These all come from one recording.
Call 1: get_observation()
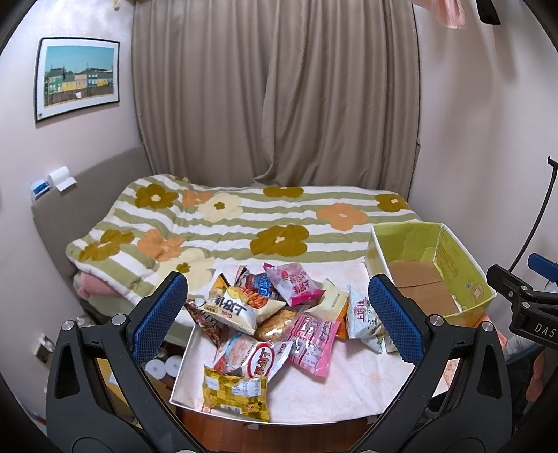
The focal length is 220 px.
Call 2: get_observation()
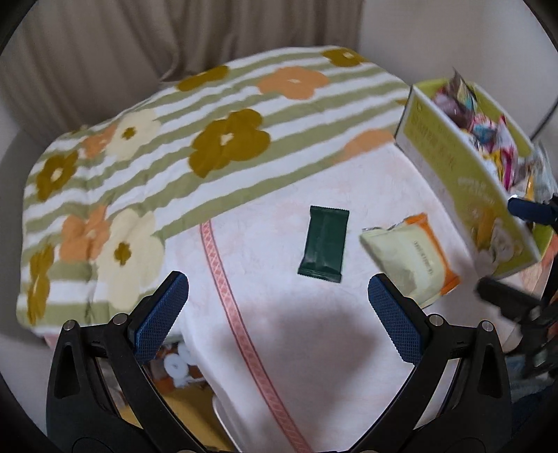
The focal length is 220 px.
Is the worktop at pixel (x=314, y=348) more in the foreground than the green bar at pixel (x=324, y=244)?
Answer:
Yes
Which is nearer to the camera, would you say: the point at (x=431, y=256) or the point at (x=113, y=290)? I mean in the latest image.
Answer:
The point at (x=431, y=256) is nearer.
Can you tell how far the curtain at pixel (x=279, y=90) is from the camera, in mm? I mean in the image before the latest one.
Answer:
The depth is 1262 mm.
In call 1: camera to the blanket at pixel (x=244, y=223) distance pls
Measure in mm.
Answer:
1144 mm, roughly.
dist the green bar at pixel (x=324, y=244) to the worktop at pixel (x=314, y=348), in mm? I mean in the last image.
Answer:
Approximately 127 mm.
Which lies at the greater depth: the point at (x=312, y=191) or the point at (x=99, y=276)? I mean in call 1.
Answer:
I think the point at (x=312, y=191).
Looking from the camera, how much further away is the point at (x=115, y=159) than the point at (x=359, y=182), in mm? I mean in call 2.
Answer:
Close to 348 mm.
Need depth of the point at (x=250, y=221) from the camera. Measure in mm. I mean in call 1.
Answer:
The depth is 1161 mm.
